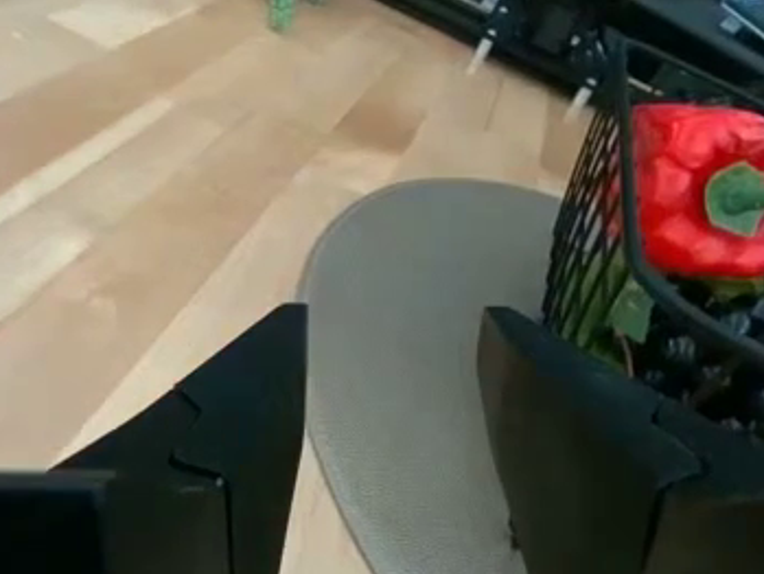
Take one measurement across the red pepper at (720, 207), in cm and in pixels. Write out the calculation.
Real span ≈ 6.7 cm
Opposite edges: (720, 108), (720, 277)
Apparent span = 277 - 108 = 169 px
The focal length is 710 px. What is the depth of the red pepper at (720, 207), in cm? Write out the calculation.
Distance = focal length · real span / apparent span = 710 · 6.7 / 169 = 28.1 cm
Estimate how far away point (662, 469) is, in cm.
5.9
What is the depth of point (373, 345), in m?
0.323
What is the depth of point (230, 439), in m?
0.065
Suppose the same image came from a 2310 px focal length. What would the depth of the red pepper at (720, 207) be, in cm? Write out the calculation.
Distance = focal length · real span / apparent span = 2310 · 6.7 / 169 = 91.6 cm
